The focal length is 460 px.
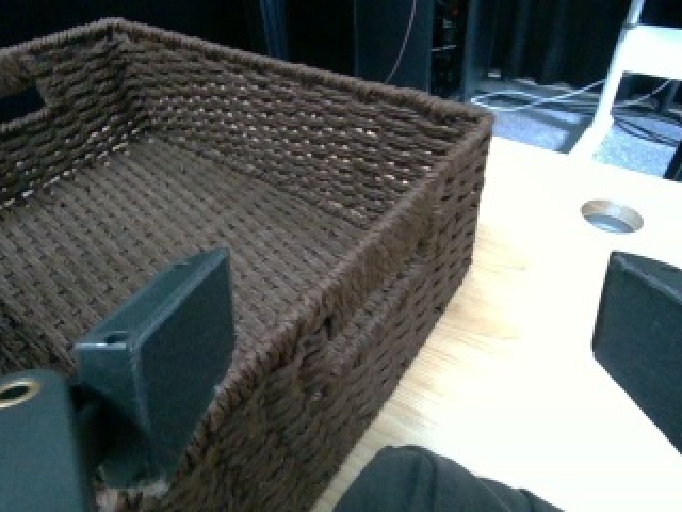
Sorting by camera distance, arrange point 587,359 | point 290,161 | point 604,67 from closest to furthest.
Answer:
point 587,359 → point 290,161 → point 604,67

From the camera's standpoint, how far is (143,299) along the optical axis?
7.4 cm

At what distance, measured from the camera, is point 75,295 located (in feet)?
1.101

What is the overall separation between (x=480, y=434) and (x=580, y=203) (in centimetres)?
24.6

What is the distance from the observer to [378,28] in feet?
4.803

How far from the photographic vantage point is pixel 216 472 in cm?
14.6

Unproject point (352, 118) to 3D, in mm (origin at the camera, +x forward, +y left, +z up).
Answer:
(326, -9, 97)

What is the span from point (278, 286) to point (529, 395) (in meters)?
0.178

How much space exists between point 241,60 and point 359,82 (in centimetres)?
10.9

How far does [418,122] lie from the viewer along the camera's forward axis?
293mm

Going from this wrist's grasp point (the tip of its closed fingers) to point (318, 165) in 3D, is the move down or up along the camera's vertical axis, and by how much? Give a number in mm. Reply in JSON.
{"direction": "up", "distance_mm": 80}

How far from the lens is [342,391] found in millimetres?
206

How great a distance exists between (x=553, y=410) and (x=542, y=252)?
0.137m

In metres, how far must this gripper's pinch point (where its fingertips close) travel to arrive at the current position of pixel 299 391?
0.077

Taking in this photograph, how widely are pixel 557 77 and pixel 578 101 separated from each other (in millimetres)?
152

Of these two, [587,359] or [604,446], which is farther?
[587,359]

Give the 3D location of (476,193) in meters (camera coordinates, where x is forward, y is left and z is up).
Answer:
(0.285, -0.085, 0.039)

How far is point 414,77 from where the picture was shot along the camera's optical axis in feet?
5.323

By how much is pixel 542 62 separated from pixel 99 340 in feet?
7.522

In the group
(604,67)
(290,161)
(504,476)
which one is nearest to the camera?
(504,476)

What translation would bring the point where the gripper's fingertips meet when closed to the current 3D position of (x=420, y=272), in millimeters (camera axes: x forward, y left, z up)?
(131, -27, -2)

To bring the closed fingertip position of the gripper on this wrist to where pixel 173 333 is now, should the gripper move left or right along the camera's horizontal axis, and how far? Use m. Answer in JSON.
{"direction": "left", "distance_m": 0.041}

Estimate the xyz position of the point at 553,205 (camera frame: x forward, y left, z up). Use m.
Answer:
(0.392, -0.185, 0.044)

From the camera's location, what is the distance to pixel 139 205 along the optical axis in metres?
0.412

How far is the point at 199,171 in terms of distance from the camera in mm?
448

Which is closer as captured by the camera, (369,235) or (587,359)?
(369,235)

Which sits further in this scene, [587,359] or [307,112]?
[307,112]
